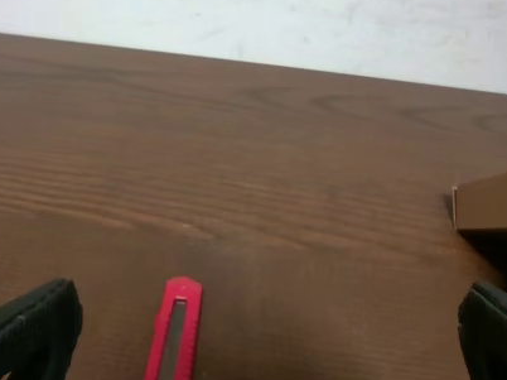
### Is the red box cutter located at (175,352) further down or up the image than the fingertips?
down

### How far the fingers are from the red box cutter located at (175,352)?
169 millimeters

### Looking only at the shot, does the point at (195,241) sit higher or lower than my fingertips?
higher

